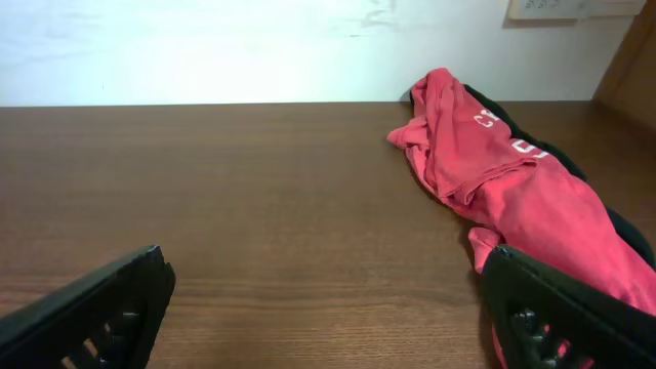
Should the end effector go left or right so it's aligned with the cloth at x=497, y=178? right
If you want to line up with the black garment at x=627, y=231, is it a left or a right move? right
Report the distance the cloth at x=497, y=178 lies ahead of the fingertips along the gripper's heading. 239 mm
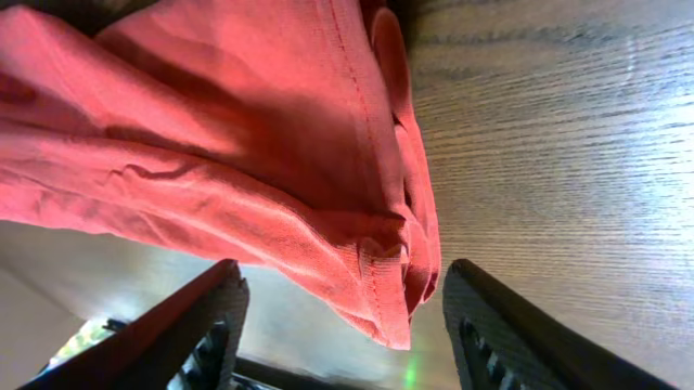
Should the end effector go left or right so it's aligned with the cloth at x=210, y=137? left
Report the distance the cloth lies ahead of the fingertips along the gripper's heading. 65 mm
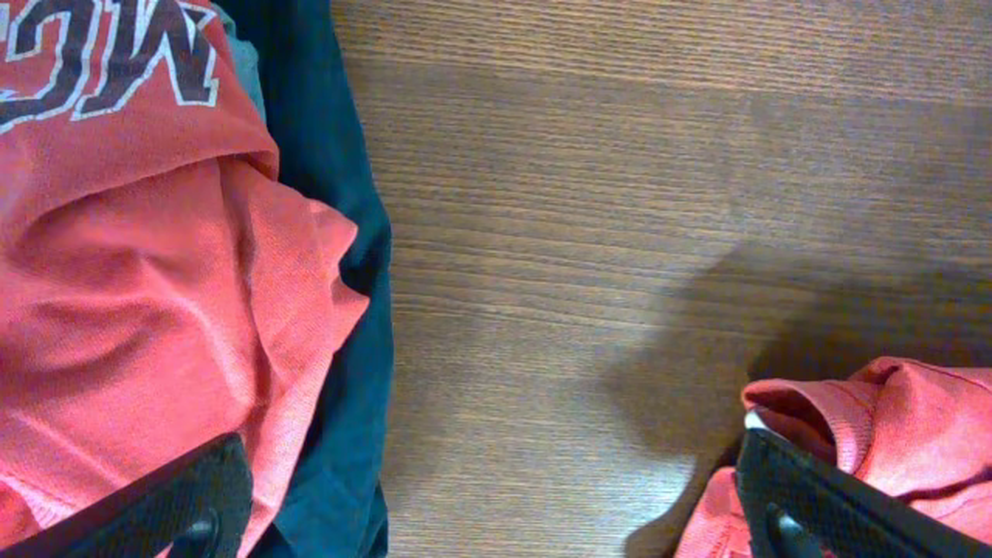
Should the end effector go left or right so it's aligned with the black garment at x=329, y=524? left
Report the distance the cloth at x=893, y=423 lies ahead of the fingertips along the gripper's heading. 58 mm
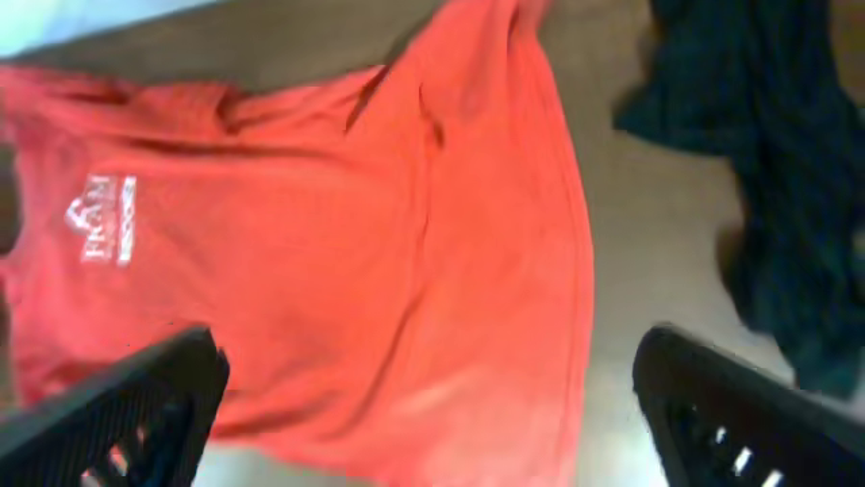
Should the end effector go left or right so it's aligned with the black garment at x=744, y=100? right
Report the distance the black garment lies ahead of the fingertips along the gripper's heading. 307 mm
